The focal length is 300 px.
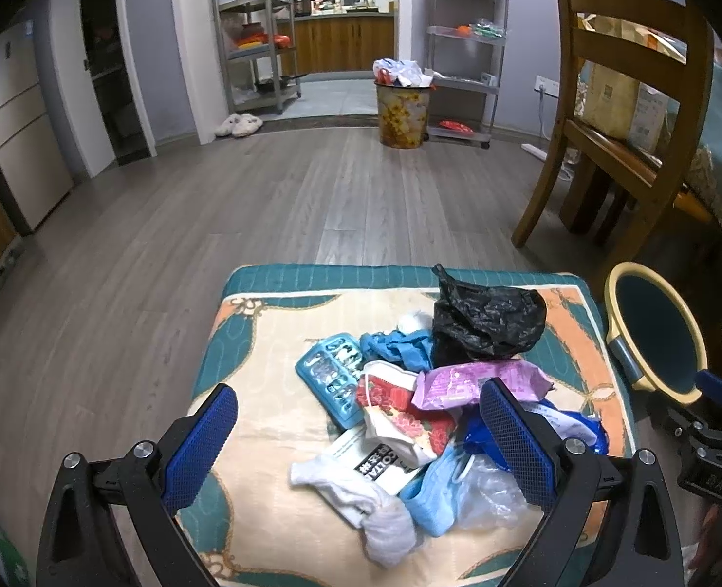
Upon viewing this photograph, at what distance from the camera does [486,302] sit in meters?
0.26

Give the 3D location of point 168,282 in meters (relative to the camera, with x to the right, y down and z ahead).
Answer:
(-0.529, -0.032, 0.703)

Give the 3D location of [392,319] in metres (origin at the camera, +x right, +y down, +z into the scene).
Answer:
(0.035, 0.029, 0.334)

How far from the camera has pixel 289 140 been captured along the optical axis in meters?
1.31

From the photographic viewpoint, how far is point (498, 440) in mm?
87

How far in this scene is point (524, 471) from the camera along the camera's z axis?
6.7 centimetres

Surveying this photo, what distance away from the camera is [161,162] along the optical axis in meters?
1.34

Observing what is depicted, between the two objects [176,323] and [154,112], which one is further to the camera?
[154,112]

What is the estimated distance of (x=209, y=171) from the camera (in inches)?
45.00

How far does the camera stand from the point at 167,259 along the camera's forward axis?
2.506 feet

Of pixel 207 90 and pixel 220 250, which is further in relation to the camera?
pixel 207 90

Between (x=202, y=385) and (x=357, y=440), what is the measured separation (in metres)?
0.17

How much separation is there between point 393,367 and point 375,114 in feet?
5.70

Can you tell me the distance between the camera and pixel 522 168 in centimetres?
112.8

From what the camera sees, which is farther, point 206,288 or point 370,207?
point 370,207

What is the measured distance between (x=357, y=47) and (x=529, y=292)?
3.20m

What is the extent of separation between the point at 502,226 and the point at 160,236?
44.10 inches
